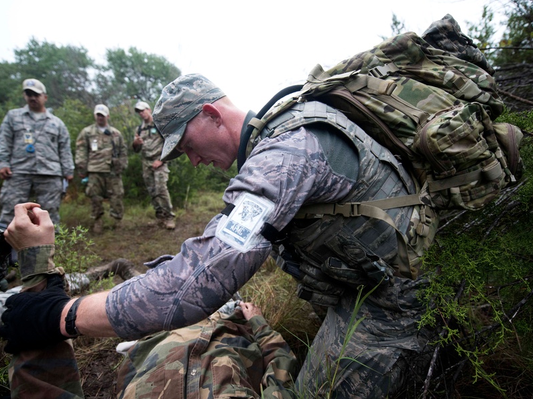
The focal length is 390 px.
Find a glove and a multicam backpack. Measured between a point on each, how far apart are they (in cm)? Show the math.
Glove: pixel (34, 317), depth ≈ 67.0 cm
Multicam backpack: pixel (420, 117), depth ≈ 78.8 cm
Offset in the image plane ≈ 80.5 cm
Depth offset = 78.8 − 67.0 = 11.8 cm
Total distance = √(offset in the image plane² + depth offset²) = √(80.5² + 11.8²) = 81.4 cm
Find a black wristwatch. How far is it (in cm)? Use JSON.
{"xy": [72, 319], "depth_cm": 65.9}
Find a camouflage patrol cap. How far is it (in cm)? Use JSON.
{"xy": [182, 108], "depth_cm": 94.2}
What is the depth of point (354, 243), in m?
0.818
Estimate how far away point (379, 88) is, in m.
0.814
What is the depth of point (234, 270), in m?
0.635
